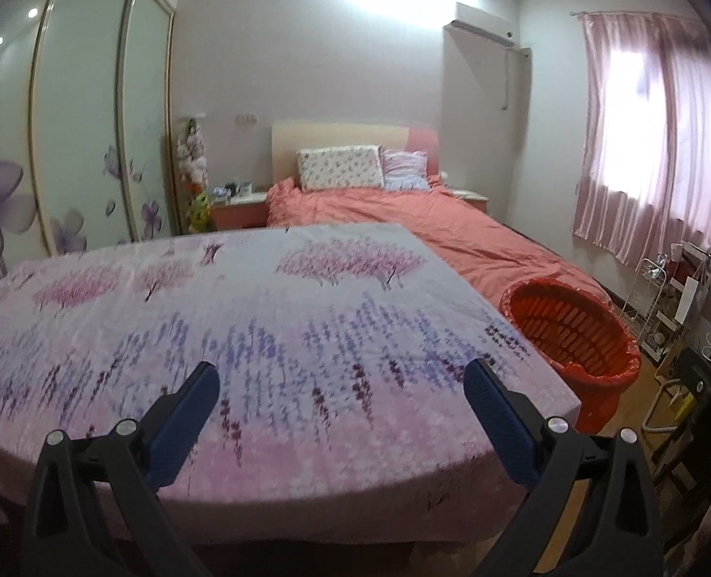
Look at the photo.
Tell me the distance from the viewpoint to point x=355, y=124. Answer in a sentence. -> Seen from the camera, point x=355, y=124 lies at a depth of 7.2 feet.
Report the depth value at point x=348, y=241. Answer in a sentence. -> Point x=348, y=241 sits 1.9 feet from the camera.
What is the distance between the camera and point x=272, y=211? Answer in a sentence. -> The camera sees point x=272, y=211 at a depth of 5.6 feet.
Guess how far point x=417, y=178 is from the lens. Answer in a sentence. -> Point x=417, y=178 has a depth from the camera of 7.6 feet.
